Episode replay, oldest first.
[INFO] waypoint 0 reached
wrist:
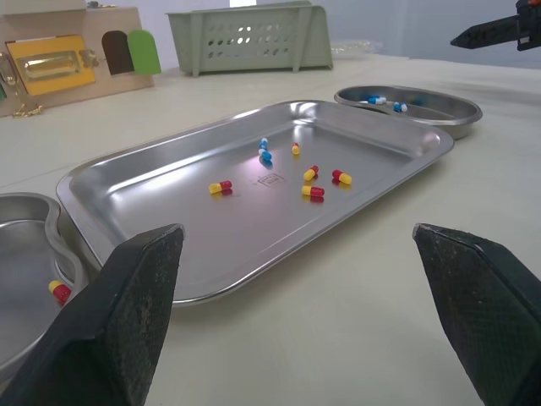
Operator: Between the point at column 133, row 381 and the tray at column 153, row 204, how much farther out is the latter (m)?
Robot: 0.202 metres
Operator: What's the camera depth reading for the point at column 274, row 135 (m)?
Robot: 0.377 metres
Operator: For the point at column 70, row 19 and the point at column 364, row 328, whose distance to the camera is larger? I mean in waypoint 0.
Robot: the point at column 70, row 19
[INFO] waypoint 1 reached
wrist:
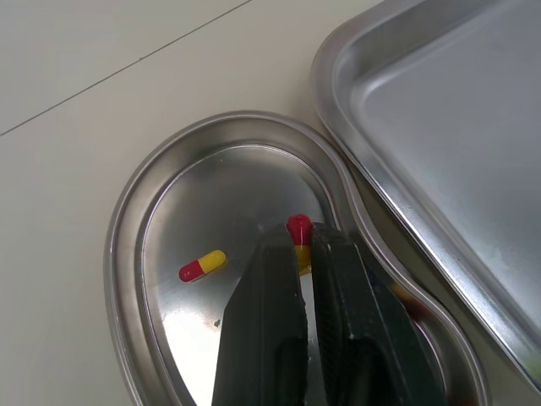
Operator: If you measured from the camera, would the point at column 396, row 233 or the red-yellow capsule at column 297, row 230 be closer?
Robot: the red-yellow capsule at column 297, row 230
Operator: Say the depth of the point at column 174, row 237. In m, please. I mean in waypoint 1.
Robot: 0.161 metres
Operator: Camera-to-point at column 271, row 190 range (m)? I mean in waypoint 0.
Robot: 0.275 metres
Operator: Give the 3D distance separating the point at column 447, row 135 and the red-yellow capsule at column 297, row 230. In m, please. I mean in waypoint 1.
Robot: 0.123 metres
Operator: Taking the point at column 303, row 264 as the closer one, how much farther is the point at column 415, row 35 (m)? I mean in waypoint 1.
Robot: 0.086 metres
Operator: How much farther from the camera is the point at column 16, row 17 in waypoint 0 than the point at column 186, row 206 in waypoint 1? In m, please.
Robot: 0.291 metres
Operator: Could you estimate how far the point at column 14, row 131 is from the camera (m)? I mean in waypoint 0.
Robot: 0.436 metres
